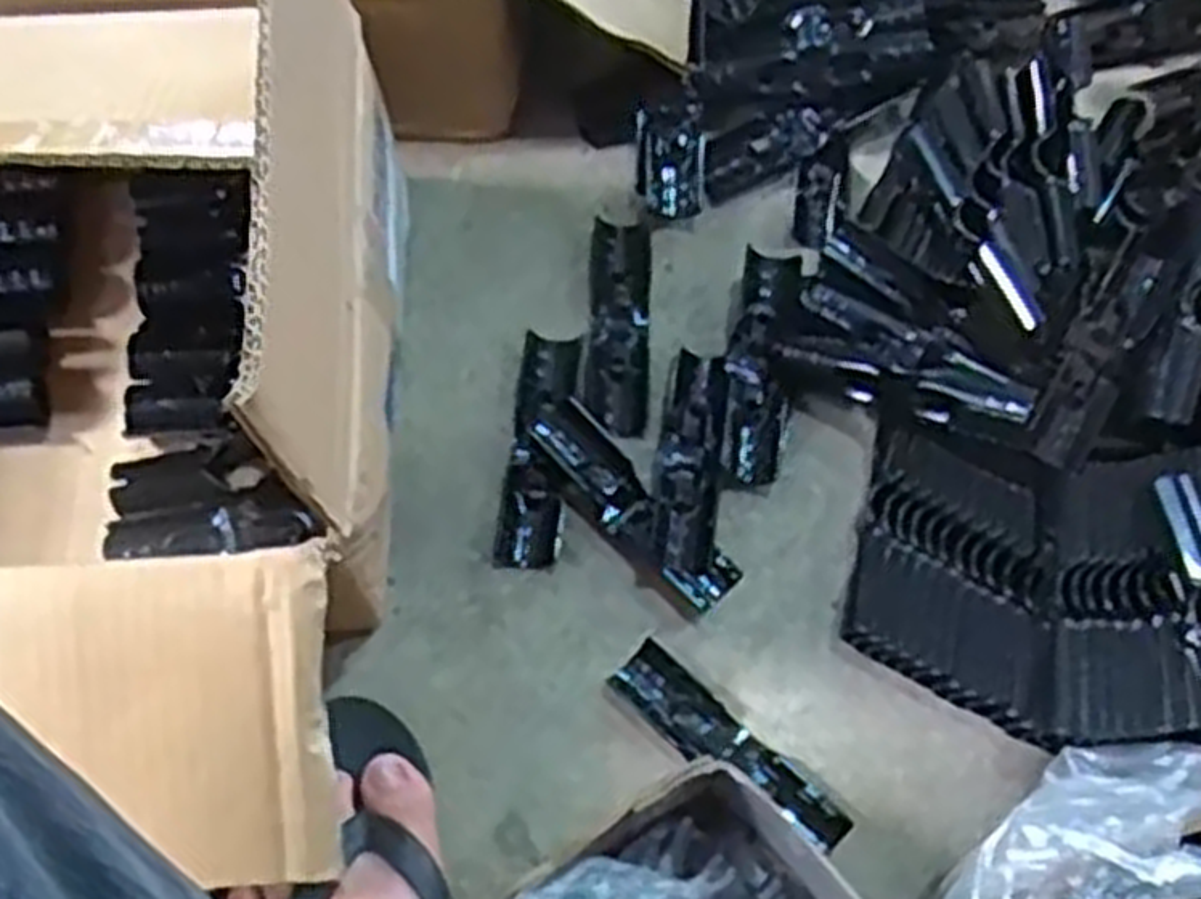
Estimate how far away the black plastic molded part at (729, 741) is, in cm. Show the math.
Edge pixels: (627, 660), (835, 848)
Physical span ≈ 13.3 cm
Span in the image = sqrt((835 - 627)^2 + (848 - 660)^2) = 280 px
Focal length ≈ 1290 px
Distance = focal length * physical span / span in the image = 1290 * 13.3 / 280 = 61.3 cm
